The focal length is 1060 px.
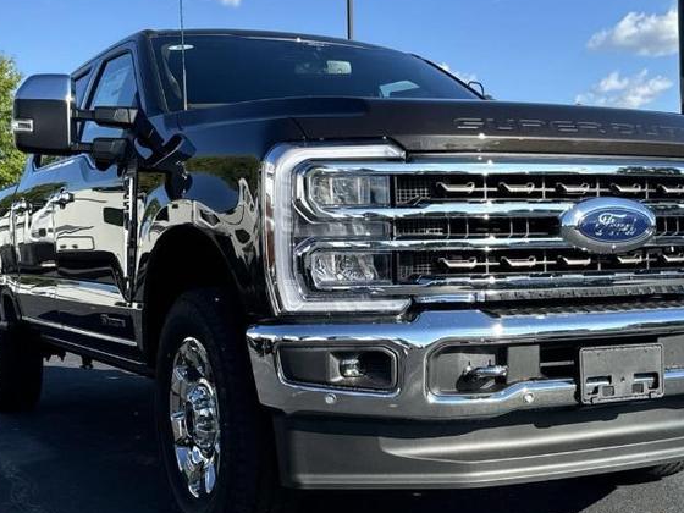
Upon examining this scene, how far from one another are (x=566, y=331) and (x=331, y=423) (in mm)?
793

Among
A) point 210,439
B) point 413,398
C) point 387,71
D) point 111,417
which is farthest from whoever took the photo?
point 111,417

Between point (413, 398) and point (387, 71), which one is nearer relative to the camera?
point (413, 398)

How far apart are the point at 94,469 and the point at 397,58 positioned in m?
2.62

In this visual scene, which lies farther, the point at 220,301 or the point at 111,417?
the point at 111,417

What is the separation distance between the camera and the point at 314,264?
3302 millimetres

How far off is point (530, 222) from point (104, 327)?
8.03 ft

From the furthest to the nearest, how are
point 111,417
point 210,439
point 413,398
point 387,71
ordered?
point 111,417
point 387,71
point 210,439
point 413,398

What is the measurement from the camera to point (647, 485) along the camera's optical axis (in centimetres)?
462

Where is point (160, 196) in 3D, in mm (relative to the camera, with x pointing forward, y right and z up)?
(4195, -712, 237)

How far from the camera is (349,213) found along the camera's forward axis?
3.31m

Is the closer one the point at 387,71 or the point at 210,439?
the point at 210,439

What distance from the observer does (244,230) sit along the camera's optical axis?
3468 mm

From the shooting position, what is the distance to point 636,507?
4.25 m

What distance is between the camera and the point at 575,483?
4.68m

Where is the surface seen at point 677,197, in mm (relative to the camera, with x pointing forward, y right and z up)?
(3782, 1193, 210)

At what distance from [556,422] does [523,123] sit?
0.98 m

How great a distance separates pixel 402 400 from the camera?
319cm

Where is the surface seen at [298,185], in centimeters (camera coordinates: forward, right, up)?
(332, -13, 22)

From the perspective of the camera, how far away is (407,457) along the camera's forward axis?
330cm

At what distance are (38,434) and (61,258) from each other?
4.46ft

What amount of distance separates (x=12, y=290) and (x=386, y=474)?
4.19 m

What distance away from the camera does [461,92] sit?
18.1 ft
